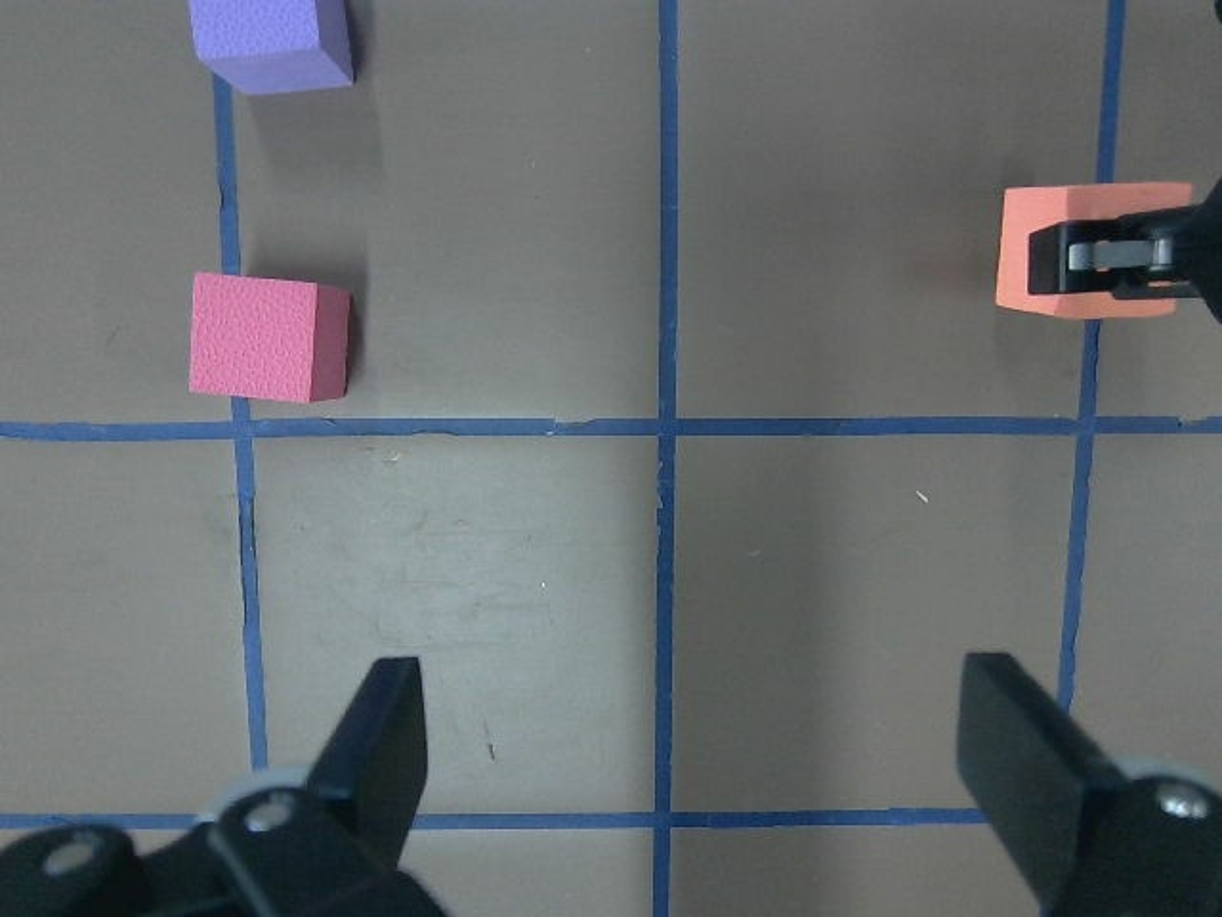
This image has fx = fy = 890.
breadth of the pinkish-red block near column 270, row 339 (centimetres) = 7.8
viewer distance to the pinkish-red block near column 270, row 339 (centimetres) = 44.0
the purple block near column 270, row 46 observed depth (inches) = 16.4
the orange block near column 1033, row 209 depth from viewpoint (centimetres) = 40.1
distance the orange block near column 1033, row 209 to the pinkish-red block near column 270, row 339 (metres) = 0.365
